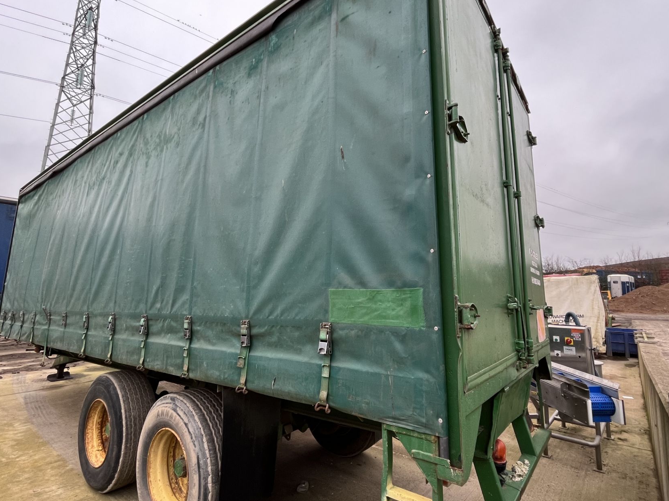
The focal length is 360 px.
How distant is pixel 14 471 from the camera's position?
13.6 ft

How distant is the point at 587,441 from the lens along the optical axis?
392 cm

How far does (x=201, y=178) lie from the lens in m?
3.00

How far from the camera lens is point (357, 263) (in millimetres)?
1896

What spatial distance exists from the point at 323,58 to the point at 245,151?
0.87 metres

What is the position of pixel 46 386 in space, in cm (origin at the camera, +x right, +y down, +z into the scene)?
(-582, 277, 778)

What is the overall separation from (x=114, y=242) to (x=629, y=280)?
38062mm

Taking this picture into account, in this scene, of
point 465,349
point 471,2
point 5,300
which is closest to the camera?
point 465,349

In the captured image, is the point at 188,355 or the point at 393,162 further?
the point at 188,355

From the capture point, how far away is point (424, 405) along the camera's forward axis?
1.62 metres

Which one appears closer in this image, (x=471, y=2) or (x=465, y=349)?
(x=465, y=349)

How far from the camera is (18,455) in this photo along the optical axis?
4.55 m

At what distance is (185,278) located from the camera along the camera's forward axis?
3.02 metres

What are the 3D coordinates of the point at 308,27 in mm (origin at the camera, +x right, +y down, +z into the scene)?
(-166, -1478, 2344)

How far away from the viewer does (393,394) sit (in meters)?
1.72

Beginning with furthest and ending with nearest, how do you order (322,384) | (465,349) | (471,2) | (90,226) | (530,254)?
(90,226)
(530,254)
(471,2)
(322,384)
(465,349)

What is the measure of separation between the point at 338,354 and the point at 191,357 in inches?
57.6

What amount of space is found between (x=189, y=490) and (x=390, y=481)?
61.4 inches

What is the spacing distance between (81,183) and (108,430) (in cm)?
310

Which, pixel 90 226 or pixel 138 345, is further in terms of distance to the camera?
pixel 90 226

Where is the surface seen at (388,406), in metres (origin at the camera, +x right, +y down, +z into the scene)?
(0.26, 0.74, 1.74)

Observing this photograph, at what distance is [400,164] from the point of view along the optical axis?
1.76m

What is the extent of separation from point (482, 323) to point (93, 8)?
2454 cm
